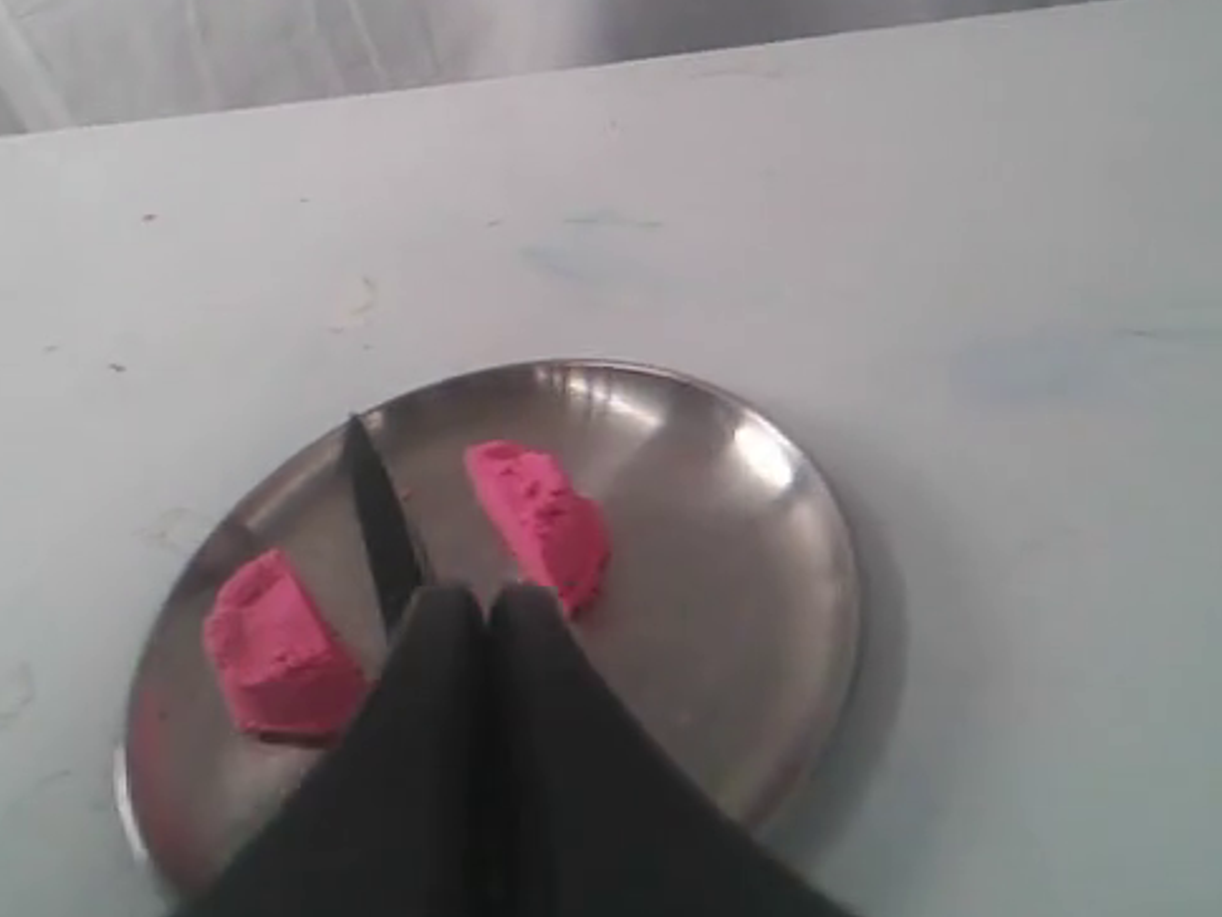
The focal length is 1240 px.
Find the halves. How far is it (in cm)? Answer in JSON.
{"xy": [281, 650], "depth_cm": 43.2}
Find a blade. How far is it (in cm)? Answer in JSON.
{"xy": [390, 531], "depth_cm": 47.0}
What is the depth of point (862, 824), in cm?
35.0
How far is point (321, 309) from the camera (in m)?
0.65
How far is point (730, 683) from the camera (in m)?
0.39
